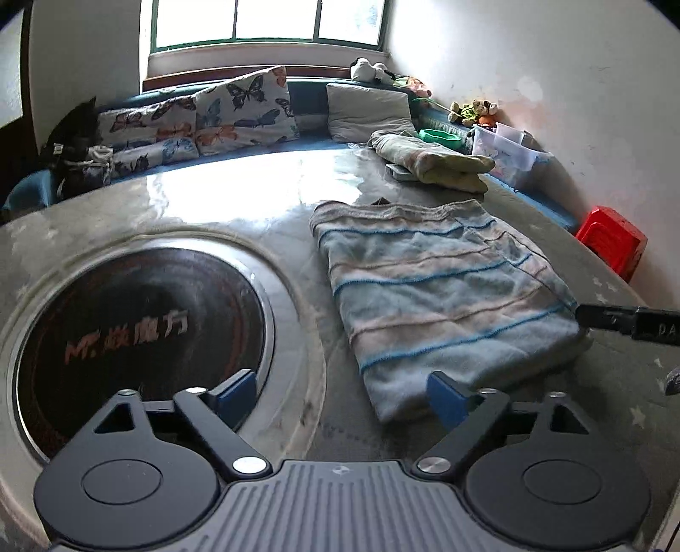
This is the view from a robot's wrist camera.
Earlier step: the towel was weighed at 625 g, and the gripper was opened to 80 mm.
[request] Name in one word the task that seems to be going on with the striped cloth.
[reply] Folding
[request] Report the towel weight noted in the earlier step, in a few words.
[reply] 625 g
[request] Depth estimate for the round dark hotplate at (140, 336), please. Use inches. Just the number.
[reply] 7.7
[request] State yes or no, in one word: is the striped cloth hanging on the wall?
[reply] No
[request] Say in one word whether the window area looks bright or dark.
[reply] Bright
